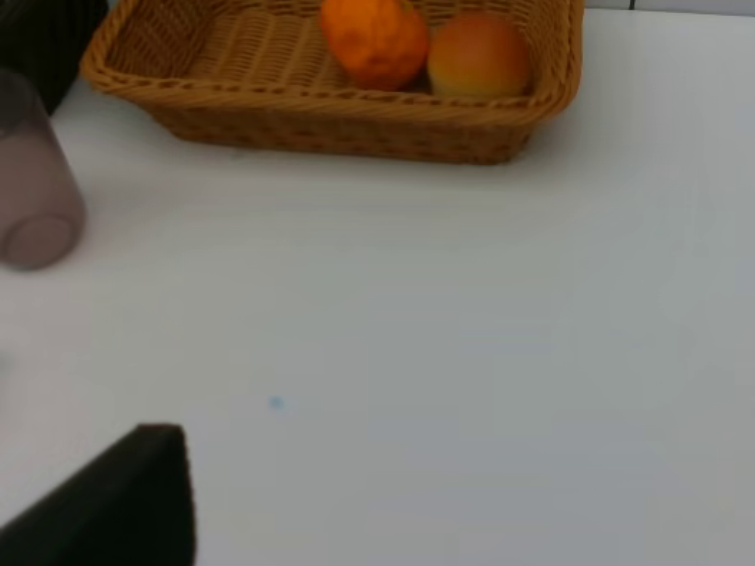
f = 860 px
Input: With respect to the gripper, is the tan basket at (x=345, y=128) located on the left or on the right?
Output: left
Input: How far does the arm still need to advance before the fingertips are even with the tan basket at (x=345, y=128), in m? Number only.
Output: 0.403
